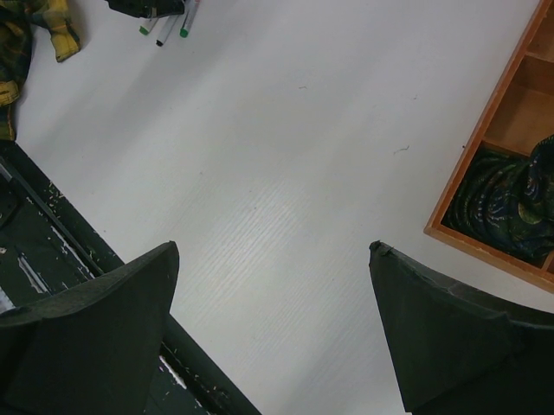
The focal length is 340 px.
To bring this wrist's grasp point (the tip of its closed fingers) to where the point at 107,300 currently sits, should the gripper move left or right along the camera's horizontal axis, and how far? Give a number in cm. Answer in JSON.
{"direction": "left", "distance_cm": 4.2}

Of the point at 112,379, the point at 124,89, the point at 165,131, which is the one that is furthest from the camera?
the point at 124,89

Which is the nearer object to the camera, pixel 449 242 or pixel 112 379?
pixel 112 379

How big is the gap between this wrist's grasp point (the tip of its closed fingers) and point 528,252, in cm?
21.9

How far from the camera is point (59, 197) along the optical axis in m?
0.482

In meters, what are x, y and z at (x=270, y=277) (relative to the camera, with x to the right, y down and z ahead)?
(-0.007, 0.076, 0.369)

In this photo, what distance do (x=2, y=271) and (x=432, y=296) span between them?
1.903 feet

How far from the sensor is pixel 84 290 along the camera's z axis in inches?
3.61

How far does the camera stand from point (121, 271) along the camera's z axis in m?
0.108

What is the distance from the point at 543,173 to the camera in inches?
9.59

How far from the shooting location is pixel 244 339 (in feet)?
1.201

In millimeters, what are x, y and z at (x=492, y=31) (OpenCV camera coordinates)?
(224, -183, 346)

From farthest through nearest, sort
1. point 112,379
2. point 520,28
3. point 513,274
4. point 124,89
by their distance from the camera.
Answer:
point 124,89 > point 520,28 > point 513,274 > point 112,379

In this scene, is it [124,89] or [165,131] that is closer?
[165,131]

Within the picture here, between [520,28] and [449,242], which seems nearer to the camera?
[449,242]

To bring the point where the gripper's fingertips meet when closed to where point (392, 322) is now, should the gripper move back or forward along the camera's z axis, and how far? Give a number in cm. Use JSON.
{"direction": "back", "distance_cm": 2.9}

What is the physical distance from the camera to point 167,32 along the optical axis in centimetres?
46.9

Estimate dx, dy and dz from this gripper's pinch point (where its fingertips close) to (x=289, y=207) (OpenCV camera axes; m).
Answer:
(0.016, -0.018, 0.227)

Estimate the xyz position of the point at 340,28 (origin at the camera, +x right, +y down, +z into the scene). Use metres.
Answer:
(0.075, -0.212, 0.395)

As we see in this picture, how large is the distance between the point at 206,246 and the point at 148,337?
11.24 inches

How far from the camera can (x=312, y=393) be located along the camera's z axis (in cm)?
33.8

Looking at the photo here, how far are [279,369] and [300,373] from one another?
2.3 centimetres

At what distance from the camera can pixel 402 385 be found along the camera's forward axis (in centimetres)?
11.3

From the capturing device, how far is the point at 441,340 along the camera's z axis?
86 mm

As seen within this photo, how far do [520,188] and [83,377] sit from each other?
0.299 meters

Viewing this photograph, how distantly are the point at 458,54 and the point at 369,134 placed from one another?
12.3 cm

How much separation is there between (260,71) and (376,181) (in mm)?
199
